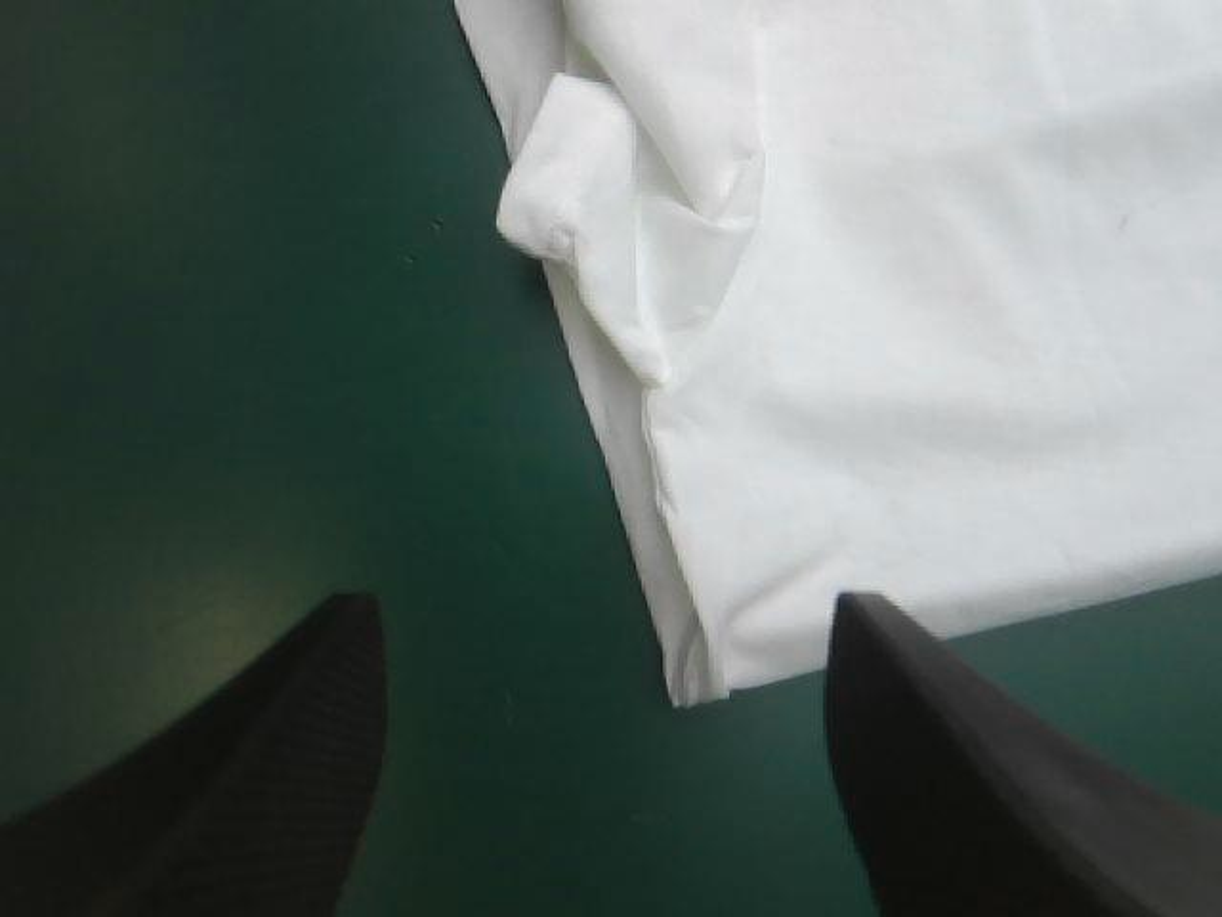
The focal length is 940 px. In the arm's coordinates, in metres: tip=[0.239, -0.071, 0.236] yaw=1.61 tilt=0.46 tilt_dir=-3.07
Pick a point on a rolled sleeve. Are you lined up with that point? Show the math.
Rolled sleeve: at (564, 182)
Going straight down, the gripper lands at: (619, 570)
Error right in the image ~ -0.012 m
Error up in the image ~ 0.105 m
Image right, in the arm's axes = (cos(yaw), sin(yaw)) = (cos(1.61), sin(1.61)) = (-0.039, 0.999)
Image up, in the arm's axes = (-sin(yaw), cos(yaw)) = (-0.999, -0.039)
Move = error right * image right + error up * image up = -0.012 * (-0.039, 0.999) + 0.105 * (-0.999, -0.039) = (-0.104, -0.016) m
Goal = tip + move = (0.239, -0.071) + (-0.104, -0.016) = (0.135, -0.087) m
Length of the move = sqrt((-0.104)**2 + (-0.016)**2) = 0.105 m
Lined up (within 0.02 m)? 0.105 >= 0.02, so no
